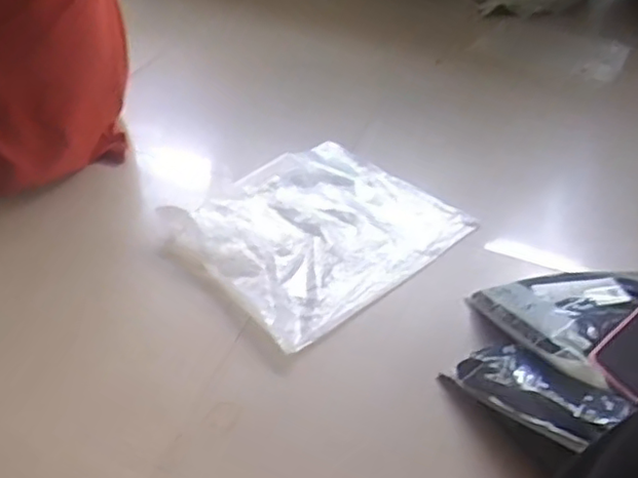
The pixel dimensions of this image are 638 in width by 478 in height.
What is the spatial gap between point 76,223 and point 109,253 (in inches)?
3.94

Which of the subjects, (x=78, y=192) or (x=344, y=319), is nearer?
(x=344, y=319)

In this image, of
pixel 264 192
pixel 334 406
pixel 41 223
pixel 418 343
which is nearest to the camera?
pixel 334 406

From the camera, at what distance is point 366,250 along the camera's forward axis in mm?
1121

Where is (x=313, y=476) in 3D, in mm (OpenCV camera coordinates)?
(-7, 298, 817)

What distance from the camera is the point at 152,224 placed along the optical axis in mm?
1096

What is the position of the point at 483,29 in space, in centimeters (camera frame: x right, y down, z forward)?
(49.9, -63.9, 200.7)

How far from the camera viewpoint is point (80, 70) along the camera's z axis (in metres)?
1.06

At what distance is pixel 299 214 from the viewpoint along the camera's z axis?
1.17 m

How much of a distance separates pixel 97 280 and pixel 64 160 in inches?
10.85

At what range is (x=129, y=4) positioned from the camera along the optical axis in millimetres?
2013

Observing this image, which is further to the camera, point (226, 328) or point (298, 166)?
point (298, 166)

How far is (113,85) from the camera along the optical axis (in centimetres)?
114.1

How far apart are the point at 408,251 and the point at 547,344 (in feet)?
1.06

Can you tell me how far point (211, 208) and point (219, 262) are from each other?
5.09 inches

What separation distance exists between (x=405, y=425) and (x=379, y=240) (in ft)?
1.19

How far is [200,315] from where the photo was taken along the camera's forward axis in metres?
0.96

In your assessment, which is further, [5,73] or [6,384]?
[5,73]

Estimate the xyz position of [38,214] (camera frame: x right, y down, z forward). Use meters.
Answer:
(-0.489, -0.042, 1.115)

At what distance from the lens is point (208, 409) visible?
2.789 feet

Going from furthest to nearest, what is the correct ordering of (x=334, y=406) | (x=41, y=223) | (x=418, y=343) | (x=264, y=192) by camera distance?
1. (x=264, y=192)
2. (x=41, y=223)
3. (x=418, y=343)
4. (x=334, y=406)

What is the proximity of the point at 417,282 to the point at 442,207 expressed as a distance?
219mm

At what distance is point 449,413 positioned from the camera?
0.89m
